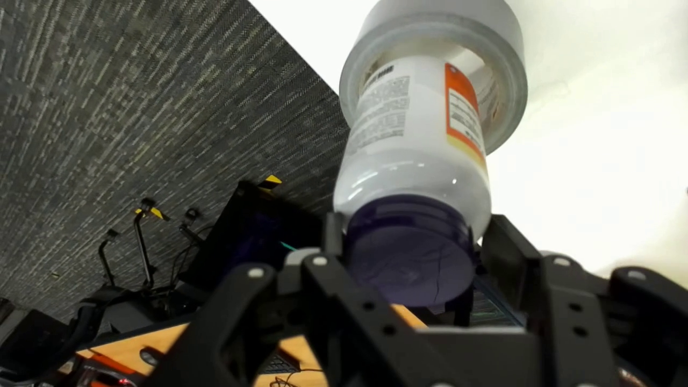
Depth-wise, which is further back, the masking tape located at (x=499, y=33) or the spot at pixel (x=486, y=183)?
masking tape located at (x=499, y=33)
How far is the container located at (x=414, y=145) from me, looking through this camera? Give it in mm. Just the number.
146
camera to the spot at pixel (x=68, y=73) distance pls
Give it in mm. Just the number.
1497
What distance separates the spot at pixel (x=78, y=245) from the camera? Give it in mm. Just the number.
2705
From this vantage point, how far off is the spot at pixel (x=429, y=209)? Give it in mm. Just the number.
136
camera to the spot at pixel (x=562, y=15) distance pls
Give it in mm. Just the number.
218
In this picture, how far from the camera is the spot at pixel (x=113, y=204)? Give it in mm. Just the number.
2148
